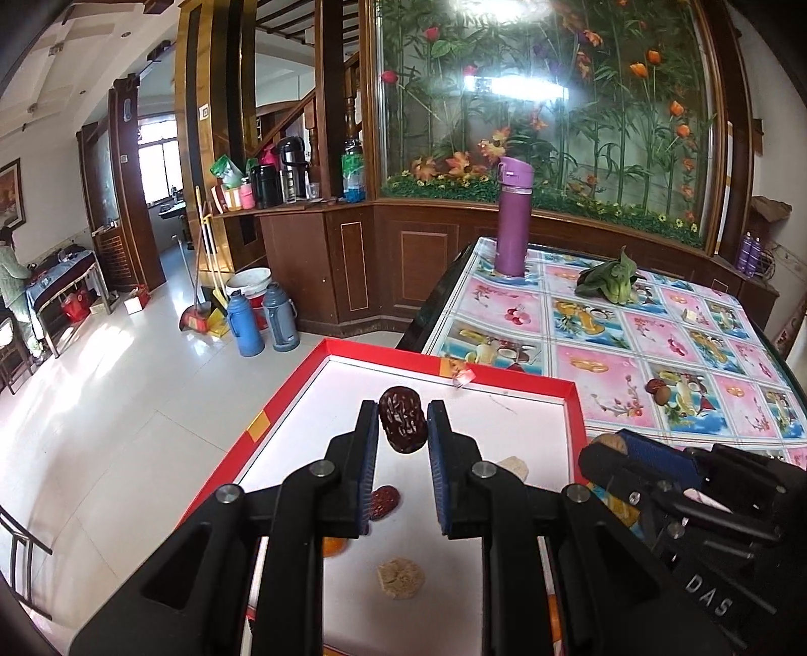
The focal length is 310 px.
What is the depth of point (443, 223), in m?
1.341
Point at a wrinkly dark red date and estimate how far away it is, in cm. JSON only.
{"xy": [399, 404], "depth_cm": 11.5}
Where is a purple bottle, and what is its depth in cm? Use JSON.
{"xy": [514, 171], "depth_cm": 45.6}
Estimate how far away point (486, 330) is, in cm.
39.9
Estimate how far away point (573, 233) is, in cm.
115.3
